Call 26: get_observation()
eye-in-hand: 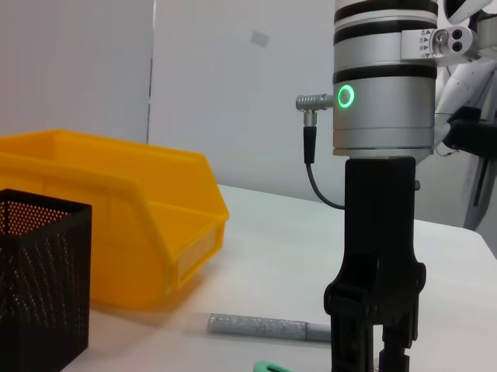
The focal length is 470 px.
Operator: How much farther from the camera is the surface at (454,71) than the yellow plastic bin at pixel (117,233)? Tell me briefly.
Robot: Close to 138.8 cm.
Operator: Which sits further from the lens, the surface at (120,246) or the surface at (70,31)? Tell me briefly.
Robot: It's the surface at (70,31).
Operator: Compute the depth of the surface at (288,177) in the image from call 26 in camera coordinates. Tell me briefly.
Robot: I'd estimate 86.9 cm.
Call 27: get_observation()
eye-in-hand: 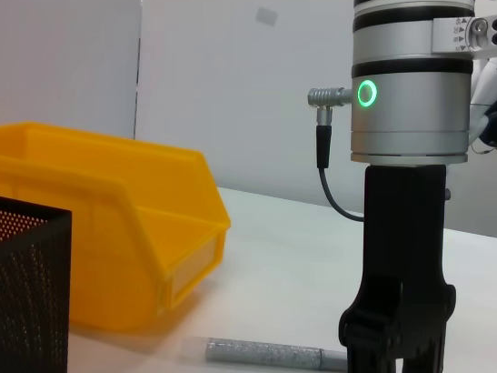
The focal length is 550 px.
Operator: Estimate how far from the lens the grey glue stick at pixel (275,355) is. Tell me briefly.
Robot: That's 38.6 cm.
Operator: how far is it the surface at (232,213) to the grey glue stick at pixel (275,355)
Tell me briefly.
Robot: Just about 36.2 cm.
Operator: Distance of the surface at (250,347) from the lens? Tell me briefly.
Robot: It's roughly 38.8 cm from the lens.
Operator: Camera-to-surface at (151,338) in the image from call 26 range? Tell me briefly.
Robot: I'd say 37.3 cm.
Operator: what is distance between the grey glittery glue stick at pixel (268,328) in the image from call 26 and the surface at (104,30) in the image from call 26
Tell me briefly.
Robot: Around 53.2 cm, point to point.
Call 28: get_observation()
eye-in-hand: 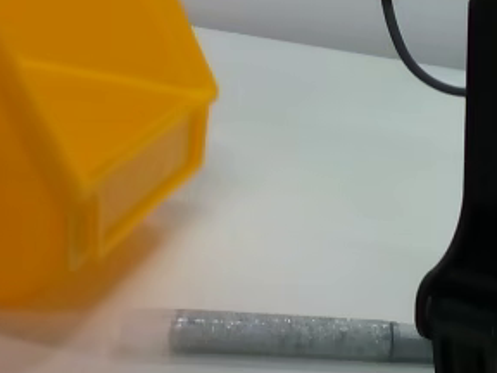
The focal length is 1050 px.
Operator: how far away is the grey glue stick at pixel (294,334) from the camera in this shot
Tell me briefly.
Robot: I'd estimate 38.4 cm.
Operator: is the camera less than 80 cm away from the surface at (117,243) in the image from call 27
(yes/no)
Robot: Yes
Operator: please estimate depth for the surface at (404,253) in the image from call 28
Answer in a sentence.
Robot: The surface at (404,253) in the image from call 28 sits about 48.0 cm away.
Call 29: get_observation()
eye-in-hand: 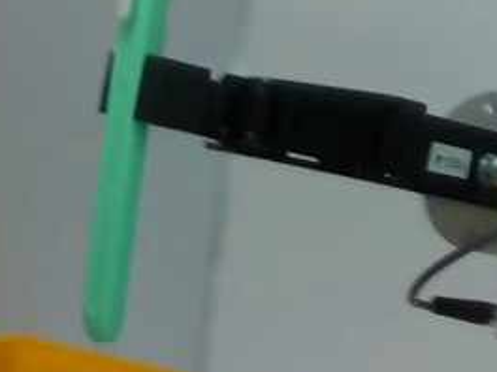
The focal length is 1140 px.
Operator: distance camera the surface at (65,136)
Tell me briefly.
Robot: That's 73.0 cm.
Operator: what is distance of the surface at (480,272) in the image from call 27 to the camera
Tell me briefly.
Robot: 62.6 cm or so.
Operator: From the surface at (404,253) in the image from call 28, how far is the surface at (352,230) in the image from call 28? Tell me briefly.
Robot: It comes to 3.0 cm.
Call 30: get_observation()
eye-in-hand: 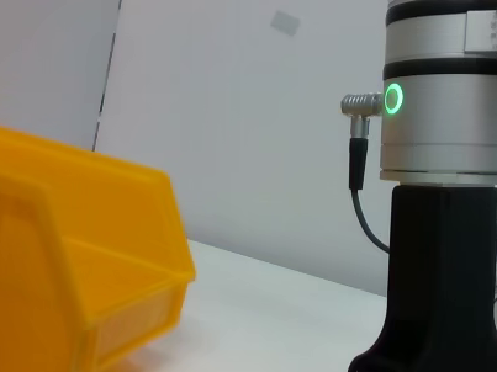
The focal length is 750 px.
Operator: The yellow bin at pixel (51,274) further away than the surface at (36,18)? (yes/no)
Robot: No
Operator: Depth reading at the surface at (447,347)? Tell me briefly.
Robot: Depth: 27.8 cm.
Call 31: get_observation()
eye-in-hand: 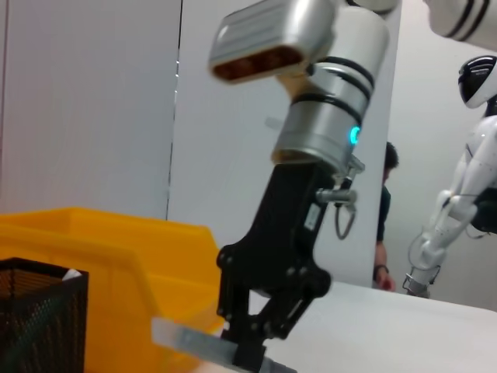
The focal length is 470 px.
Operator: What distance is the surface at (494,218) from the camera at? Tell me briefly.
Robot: 184.7 cm.
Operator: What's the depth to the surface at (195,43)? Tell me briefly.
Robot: Somewhere near 89.4 cm.
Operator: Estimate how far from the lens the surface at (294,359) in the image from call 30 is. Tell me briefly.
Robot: It's about 55.1 cm away.
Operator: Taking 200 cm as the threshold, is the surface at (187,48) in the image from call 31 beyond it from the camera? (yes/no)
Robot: No
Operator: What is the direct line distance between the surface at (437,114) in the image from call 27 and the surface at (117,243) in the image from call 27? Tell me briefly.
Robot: Best guess: 23.0 cm.
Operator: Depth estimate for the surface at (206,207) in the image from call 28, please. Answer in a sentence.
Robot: The surface at (206,207) in the image from call 28 sits about 51.3 cm away.
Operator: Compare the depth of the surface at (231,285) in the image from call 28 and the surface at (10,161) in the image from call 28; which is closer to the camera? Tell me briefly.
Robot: Closer: the surface at (10,161) in the image from call 28
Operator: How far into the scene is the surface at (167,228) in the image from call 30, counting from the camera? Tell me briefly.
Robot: It's 48.7 cm away.
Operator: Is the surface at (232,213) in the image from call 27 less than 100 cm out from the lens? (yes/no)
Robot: Yes
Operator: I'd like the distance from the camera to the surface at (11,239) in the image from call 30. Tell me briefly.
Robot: About 37.3 cm from the camera.
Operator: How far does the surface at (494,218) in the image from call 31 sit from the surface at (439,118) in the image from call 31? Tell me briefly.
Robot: About 60.8 cm apart.
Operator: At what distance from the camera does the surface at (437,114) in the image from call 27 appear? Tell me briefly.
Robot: Roughly 25.0 cm from the viewpoint.
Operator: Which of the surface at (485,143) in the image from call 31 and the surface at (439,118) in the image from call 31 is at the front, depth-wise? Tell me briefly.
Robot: The surface at (485,143) in the image from call 31.
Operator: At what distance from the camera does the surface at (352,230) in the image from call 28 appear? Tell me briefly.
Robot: It's 49.9 cm away.
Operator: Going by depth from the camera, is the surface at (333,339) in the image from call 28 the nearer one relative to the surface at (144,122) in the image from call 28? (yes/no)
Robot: Yes
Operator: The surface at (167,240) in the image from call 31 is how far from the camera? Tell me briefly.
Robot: Roughly 51.8 cm from the viewpoint.
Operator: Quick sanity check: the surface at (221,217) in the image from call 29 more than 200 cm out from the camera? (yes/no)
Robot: No
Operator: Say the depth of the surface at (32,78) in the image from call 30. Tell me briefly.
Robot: Depth: 76.0 cm.
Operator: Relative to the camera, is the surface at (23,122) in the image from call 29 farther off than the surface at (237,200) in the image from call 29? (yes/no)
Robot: No
